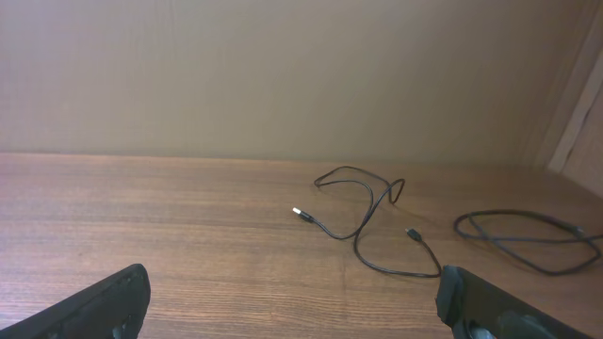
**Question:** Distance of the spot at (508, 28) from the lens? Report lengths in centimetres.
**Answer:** 53.3

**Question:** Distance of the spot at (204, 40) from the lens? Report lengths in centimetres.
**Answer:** 54.5

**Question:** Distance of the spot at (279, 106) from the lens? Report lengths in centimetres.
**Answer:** 59.7

